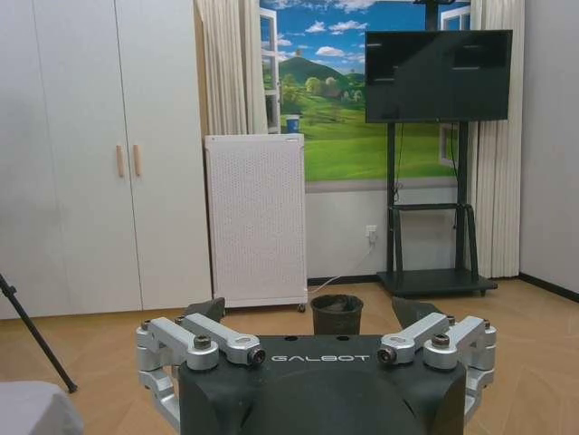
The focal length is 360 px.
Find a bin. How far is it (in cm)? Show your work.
Pixel: (336, 314)
Opposite edges: (313, 314), (360, 314)
Span in the image = 360 - 313 = 47 px
True span ≈ 19.6 cm
Distance = focal length × true span / span in the image = 360 × 19.6 / 47 = 150.1 cm
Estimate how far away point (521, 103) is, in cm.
246.7
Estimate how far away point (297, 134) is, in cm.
201.1
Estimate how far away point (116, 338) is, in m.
1.847
